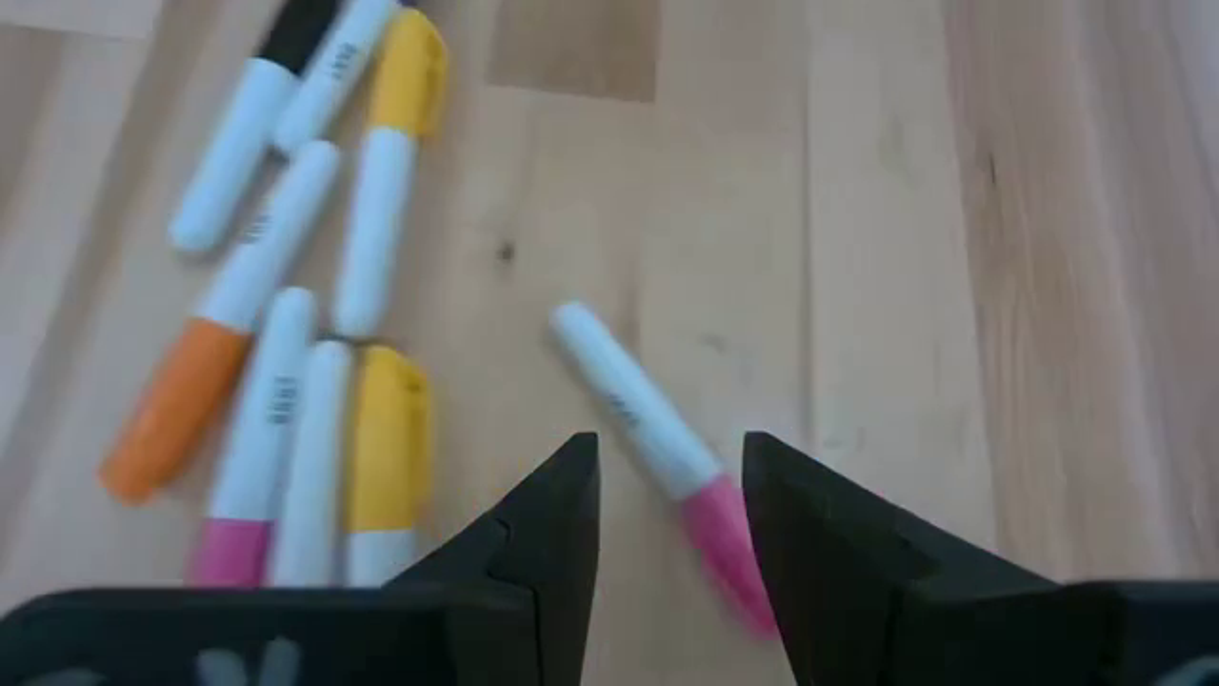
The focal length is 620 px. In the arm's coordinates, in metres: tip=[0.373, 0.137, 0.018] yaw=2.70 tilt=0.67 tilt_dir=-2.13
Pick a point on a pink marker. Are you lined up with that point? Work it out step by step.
Pink marker: at (675, 454)
Where the gripper would land if lowered straight down: (650, 467)
Gap right in the image ≈ 0.005 m
Gap up in the image ≈ 0.002 m
Image right, in the arm's axes = (cos(yaw), sin(yaw)) = (cos(2.70), sin(2.70)) = (-0.904, 0.427)
Image up, in the arm's axes = (-sin(yaw), cos(yaw)) = (-0.427, -0.904)
Move = gap right · image right + gap up · image up = 0.005 · (-0.904, 0.427) + 0.002 · (-0.427, -0.904) = (-0.005, 0.000) m
New position = tip + move = (0.373, 0.137) + (-0.005, 0.000) = (0.368, 0.137) m
Distance to move = √((-0.005)² + 0.000²) = 0.005 m
Lined up (within 0.02 m)? 0.005 < 0.02, so yes
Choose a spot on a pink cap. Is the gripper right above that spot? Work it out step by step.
Pink cap: at (713, 507)
Where the gripper would land if lowered straight down: (650, 467)
Gap right in the image ≈ 0.013 m
Gap up in the image ≈ -0.008 m
Image right, in the arm's axes = (cos(yaw), sin(yaw)) = (cos(2.70), sin(2.70)) = (-0.904, 0.427)
Image up, in the arm's axes = (-sin(yaw), cos(yaw)) = (-0.427, -0.904)
Move = gap right · image right + gap up · image up = 0.013 · (-0.904, 0.427) + (-0.008) · (-0.427, -0.904) = (-0.008, 0.013) m
New position = tip + move = (0.373, 0.137) + (-0.008, 0.013) = (0.365, 0.150) m
Distance to move = √((-0.008)² + 0.013²) = 0.015 m
Lined up (within 0.02 m)? 0.015 < 0.02, so yes
